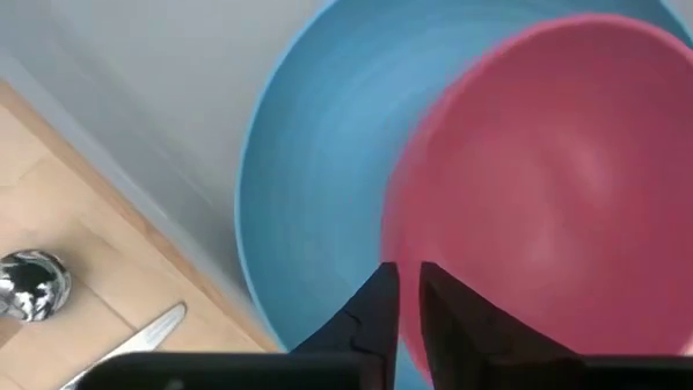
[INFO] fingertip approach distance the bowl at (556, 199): 8 cm
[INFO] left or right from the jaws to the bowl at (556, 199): right
